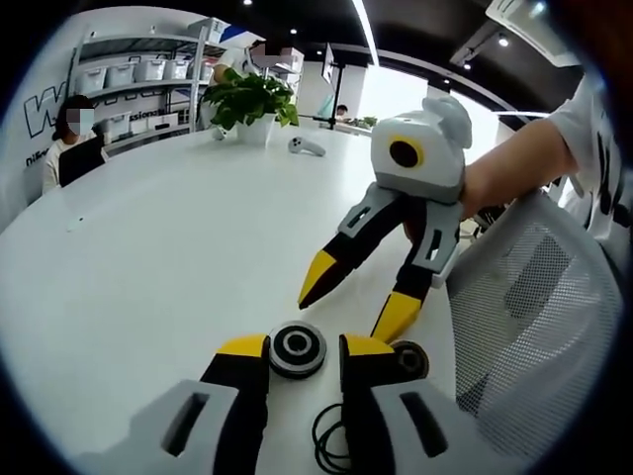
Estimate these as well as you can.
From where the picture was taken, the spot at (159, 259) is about 18.7 cm away.
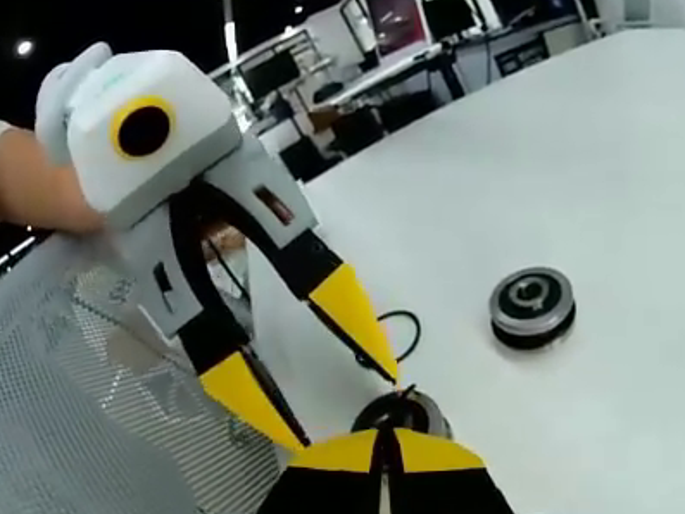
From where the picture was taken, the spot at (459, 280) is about 21.6 cm away.
